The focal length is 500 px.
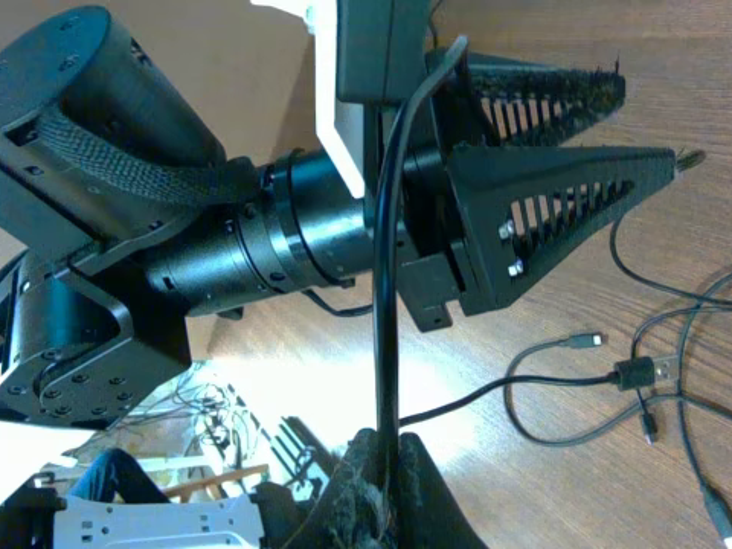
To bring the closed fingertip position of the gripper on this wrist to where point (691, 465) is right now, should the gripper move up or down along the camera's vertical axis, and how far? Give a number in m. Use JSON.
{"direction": "down", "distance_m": 0.113}

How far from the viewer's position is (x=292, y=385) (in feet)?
2.622

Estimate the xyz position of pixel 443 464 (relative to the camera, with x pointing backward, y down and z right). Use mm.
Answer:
(-547, 211, 86)

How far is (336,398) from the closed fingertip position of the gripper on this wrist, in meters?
0.631

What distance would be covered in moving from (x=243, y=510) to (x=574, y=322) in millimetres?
373

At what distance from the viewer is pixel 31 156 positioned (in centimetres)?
14.4

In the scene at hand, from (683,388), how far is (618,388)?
52 millimetres

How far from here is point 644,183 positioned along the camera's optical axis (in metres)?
0.161

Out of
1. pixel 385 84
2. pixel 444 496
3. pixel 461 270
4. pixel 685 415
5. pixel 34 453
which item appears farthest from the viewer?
pixel 685 415

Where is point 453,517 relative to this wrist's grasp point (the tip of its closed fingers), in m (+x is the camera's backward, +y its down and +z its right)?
(0.034, -0.004, 0.006)

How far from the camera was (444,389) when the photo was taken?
0.563 meters

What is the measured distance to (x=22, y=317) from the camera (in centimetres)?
20.0

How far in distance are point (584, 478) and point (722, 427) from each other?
12.2 centimetres

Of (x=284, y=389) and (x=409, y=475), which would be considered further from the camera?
(x=284, y=389)

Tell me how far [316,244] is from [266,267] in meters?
0.024

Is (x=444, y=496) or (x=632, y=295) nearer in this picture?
(x=444, y=496)

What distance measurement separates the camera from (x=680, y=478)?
369mm

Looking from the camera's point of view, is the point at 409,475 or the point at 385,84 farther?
the point at 385,84

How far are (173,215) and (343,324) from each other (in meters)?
0.562

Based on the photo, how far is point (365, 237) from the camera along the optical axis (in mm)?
184

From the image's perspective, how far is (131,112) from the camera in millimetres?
156

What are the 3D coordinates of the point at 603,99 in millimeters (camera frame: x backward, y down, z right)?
(-193, -70, 95)

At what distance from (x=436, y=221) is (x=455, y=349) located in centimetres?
41.3

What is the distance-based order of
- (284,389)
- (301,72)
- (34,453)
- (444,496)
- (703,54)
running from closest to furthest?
(444,496) → (34,453) → (703,54) → (284,389) → (301,72)

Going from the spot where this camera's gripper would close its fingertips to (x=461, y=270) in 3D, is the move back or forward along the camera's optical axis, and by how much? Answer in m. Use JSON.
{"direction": "forward", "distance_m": 0.074}

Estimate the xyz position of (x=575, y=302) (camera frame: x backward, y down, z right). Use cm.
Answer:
(-46.0, 2.7, 20.0)

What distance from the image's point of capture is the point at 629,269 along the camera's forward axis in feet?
1.398
